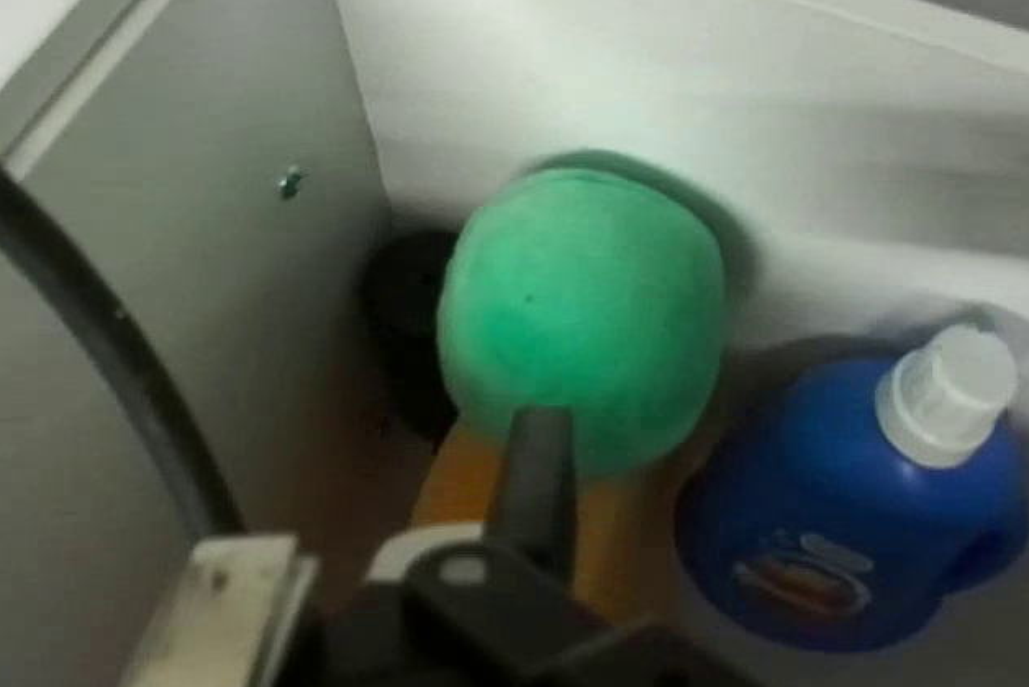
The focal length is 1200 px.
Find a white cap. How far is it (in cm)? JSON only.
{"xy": [949, 392], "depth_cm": 24.2}
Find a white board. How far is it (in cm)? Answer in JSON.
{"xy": [957, 45], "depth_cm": 20.4}
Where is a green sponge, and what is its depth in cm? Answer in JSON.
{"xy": [584, 307], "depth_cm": 23.6}
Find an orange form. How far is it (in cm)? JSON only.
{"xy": [459, 482], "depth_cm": 27.9}
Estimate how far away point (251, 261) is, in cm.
25.5
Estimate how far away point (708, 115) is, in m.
0.24
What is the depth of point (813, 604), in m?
0.31
